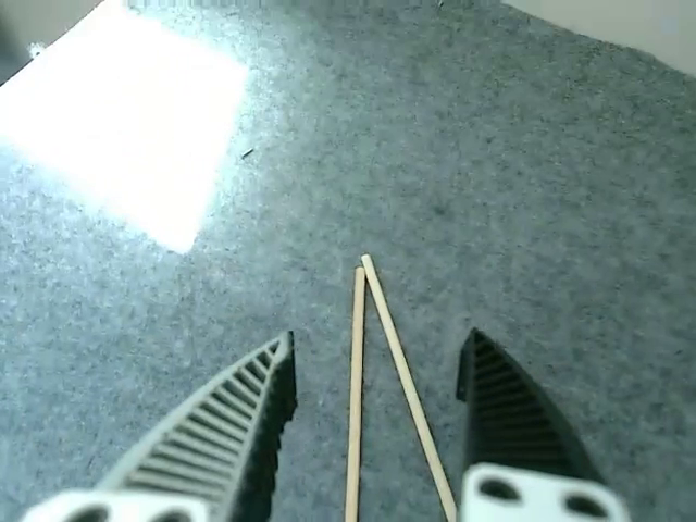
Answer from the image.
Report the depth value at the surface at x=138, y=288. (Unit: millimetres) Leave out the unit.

248

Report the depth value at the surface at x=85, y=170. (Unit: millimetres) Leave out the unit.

270

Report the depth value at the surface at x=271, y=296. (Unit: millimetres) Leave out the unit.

246

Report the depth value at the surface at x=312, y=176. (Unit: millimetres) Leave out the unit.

267

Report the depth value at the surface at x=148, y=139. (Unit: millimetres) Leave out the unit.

275

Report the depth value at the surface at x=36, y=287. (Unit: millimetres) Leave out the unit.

243

